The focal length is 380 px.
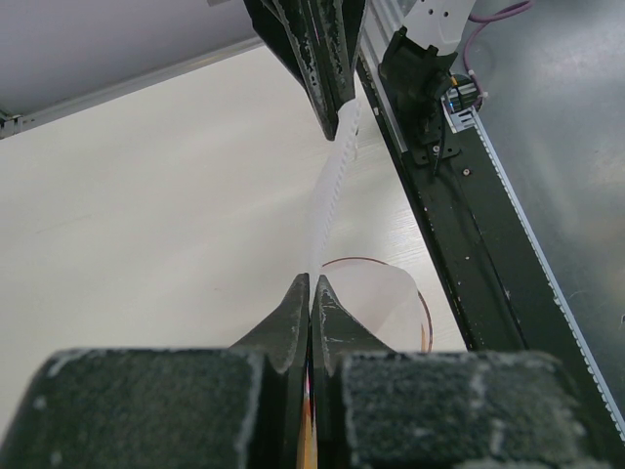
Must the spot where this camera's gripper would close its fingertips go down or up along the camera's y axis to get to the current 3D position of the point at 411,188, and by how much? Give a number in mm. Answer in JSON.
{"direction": "up", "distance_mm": 92}

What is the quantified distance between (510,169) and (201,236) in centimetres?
47.6

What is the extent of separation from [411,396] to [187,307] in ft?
1.905

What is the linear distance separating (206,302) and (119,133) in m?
0.364

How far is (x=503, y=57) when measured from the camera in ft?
1.998

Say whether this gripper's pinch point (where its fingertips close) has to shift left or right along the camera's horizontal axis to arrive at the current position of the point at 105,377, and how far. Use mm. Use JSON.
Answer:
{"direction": "left", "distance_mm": 17}

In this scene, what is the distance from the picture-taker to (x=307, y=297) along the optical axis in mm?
118

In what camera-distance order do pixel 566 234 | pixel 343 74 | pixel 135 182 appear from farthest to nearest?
pixel 135 182, pixel 566 234, pixel 343 74

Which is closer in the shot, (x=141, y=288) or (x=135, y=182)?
(x=141, y=288)

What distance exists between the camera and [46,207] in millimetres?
663

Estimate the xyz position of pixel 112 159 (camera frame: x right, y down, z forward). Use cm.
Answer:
(-36.0, -13.7, 67.0)

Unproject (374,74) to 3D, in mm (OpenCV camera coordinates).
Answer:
(98, -271, 633)

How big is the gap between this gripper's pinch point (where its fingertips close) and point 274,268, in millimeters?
423

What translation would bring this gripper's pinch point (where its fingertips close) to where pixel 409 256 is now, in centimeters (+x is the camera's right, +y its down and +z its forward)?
(13.5, 1.0, 39.4)

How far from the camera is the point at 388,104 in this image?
23.99 inches

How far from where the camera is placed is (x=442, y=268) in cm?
53.4

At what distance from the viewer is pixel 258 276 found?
1.863 feet

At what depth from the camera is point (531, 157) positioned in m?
0.554

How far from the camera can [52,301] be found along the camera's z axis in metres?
0.608

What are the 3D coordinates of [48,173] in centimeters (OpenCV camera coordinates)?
(-48.5, -11.6, 68.4)

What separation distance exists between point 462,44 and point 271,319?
678mm

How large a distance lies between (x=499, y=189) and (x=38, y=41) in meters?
0.808

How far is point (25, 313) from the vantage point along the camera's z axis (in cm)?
60.8

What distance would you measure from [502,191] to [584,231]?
0.117 m

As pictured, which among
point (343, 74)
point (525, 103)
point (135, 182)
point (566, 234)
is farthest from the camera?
point (135, 182)

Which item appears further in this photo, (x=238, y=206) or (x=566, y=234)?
(x=238, y=206)
